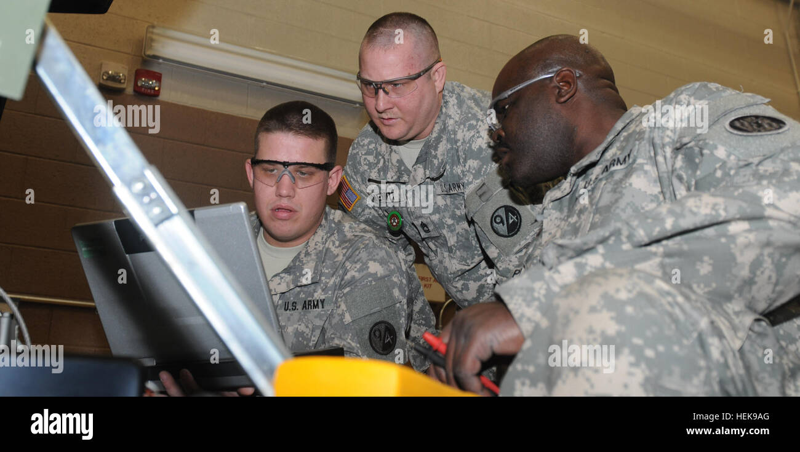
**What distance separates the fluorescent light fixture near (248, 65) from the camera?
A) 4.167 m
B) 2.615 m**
A

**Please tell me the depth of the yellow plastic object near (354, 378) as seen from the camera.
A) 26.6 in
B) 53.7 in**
B

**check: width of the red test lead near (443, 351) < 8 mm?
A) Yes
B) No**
B

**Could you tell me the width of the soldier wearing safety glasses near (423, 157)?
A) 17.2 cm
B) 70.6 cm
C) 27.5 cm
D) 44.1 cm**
D

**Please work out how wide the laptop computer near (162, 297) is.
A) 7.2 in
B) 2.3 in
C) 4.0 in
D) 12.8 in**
D

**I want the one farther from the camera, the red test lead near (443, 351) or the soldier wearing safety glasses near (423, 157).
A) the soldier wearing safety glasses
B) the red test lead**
A

